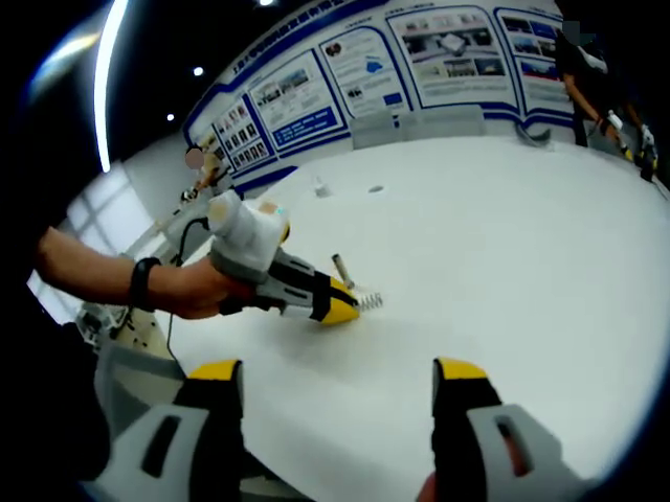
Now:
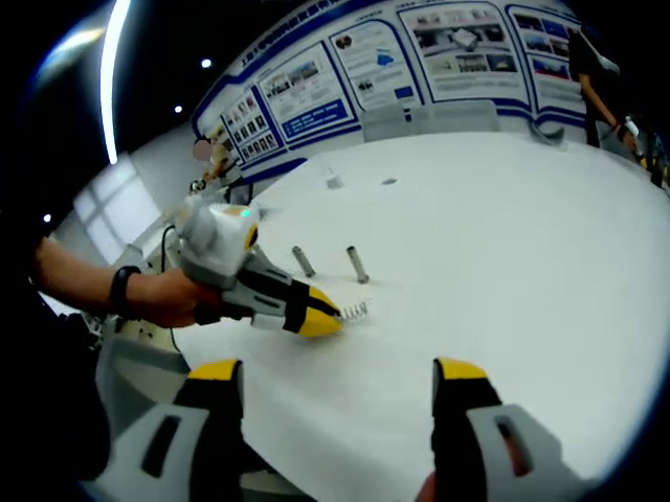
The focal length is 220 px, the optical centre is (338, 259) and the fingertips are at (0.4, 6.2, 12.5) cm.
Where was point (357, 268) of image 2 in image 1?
[343, 275]
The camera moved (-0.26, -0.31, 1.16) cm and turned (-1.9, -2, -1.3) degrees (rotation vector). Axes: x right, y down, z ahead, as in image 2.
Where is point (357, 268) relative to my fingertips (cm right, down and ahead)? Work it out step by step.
Same point in image 1: (343, 275)
Lens distortion: small
Corrected for the turn = (343, 275) rotated by (1.9, 2, 1.3) degrees = (350, 268)
Shift in x = 350 - 357 = -7 px, too small to triangulate
Depth by eye ≈ 28.7 cm
Right of the camera = (x - centre x) × depth / focal length = (357 - 338) × 28.7 / 220 = 2.5 cm
Down from the camera = (y - centre y) × depth / focal length = (268 - 259) × 28.7 / 220 = 1.2 cm
Offset = (right, down, depth) - fingertips = (2.5, 1.2, 28.7) - (0.4, 6.2, 12.5) = (2.1, -5.0, 16.2) cm
Would the fingertips close on that exact spot? no
